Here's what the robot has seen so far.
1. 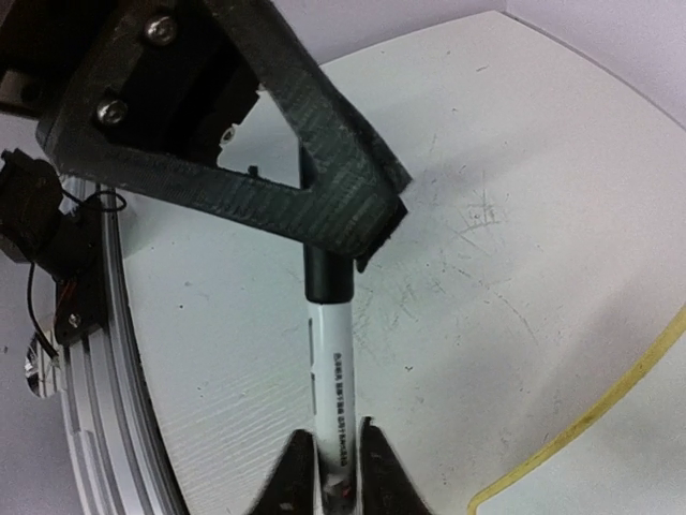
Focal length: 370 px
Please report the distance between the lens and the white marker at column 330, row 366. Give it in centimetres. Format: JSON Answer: {"estimate_cm": 7.6}
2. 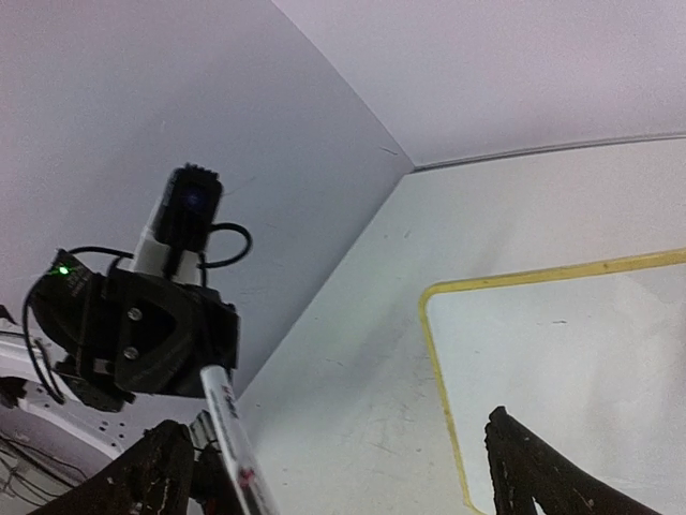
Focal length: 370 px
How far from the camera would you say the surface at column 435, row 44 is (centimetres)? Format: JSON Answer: {"estimate_cm": 55.8}
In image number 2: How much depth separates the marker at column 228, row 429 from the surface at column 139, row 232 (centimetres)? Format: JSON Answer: {"estimate_cm": 49.4}
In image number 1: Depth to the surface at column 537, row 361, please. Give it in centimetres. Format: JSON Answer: {"estimate_cm": 24.1}
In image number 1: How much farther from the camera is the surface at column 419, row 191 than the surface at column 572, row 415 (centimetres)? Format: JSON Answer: {"estimate_cm": 12.7}
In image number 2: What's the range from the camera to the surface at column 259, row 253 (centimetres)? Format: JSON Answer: {"estimate_cm": 73.0}
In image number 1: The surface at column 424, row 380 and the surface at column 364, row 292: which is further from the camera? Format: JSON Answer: {"estimate": "surface at column 364, row 292"}
